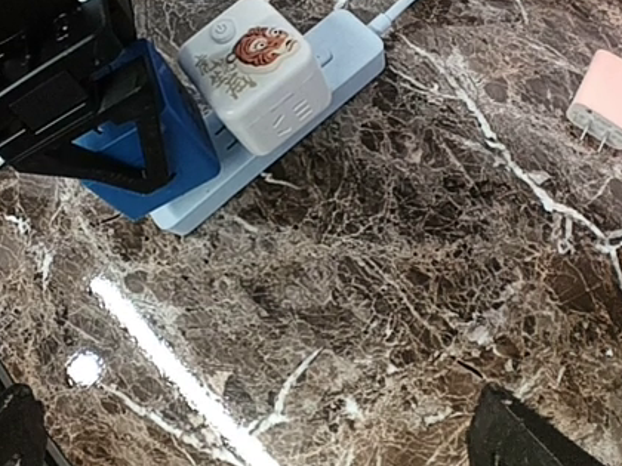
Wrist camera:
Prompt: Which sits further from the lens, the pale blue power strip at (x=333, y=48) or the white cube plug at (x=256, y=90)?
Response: the pale blue power strip

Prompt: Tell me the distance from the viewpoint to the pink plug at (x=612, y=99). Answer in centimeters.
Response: 23.6cm

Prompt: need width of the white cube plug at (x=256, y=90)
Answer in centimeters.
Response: 5.5cm

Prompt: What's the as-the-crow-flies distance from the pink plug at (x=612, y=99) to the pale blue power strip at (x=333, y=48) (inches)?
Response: 6.7in

